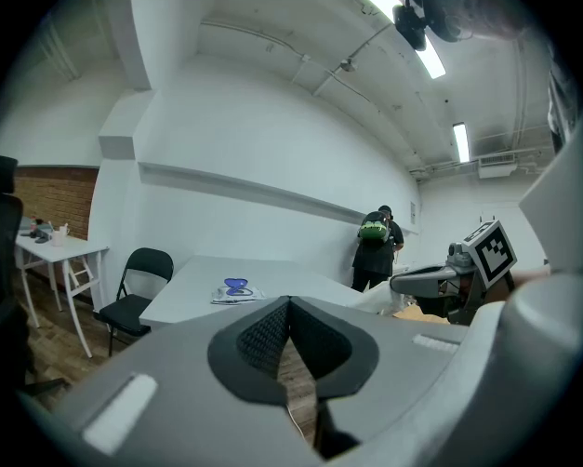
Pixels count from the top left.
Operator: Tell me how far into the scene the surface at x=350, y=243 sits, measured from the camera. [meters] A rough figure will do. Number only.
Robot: 1.96
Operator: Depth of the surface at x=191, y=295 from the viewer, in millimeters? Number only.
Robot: 457
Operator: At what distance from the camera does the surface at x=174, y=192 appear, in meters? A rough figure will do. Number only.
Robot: 0.98
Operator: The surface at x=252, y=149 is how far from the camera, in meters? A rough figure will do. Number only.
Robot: 1.14
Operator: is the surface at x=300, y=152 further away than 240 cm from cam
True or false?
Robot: False
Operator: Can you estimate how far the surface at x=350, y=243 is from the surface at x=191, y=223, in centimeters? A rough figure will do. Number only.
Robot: 196
